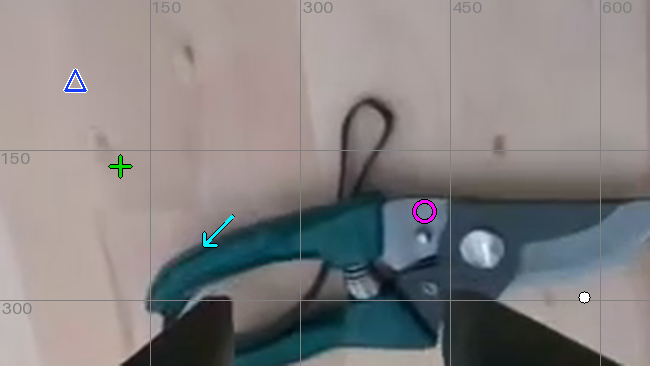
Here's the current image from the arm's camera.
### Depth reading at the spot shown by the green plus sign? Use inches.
It's about 10.9 inches away.

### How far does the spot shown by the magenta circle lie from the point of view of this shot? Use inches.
I'd estimate 8.8 inches.

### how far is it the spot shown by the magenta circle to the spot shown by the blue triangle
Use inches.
approx 5.3 inches

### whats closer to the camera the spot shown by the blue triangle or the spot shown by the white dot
It's the spot shown by the white dot.

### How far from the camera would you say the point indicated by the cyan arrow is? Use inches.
The point indicated by the cyan arrow sits about 10.2 inches away.

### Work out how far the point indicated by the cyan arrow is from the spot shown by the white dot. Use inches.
Around 4.7 inches.

